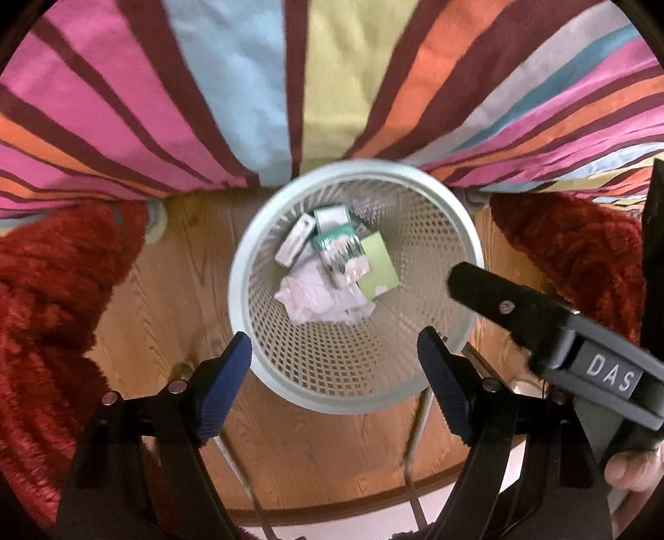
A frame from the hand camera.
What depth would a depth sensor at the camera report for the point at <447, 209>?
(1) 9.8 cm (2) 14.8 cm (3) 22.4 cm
(3)
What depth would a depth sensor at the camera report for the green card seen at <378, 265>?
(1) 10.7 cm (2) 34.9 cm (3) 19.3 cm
(2)
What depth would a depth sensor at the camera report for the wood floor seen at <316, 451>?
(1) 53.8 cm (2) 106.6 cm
(1)
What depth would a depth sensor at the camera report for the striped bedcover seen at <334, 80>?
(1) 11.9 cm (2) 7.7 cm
(2)
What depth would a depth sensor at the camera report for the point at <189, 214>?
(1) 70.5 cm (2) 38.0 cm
(2)
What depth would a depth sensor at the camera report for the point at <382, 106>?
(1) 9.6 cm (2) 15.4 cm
(1)
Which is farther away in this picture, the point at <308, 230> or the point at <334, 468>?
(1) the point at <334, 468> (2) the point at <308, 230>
(1)
